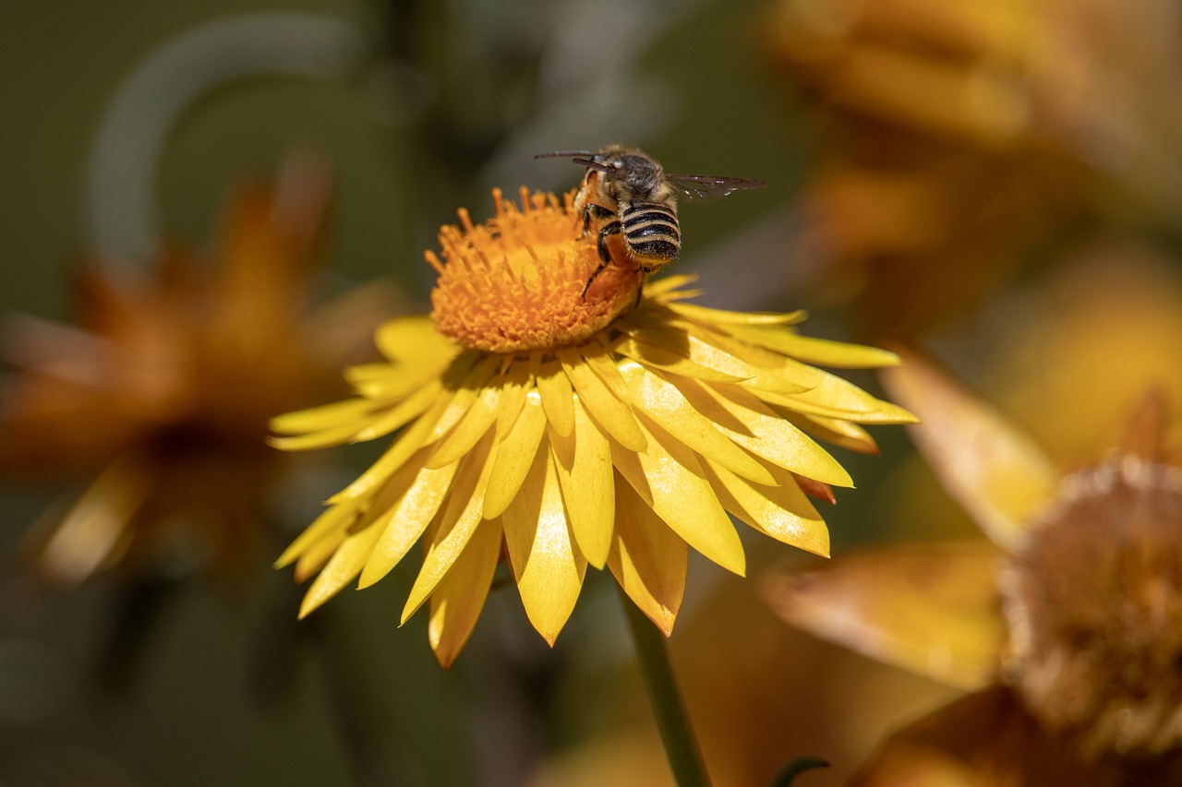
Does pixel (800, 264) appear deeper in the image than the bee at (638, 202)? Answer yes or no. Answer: yes
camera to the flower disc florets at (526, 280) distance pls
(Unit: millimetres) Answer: 126 mm
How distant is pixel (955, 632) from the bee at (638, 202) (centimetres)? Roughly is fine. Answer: 4 cm
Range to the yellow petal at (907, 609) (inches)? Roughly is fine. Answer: 5 in
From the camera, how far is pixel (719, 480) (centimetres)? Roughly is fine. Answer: 12 cm
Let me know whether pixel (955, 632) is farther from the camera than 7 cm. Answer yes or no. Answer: yes
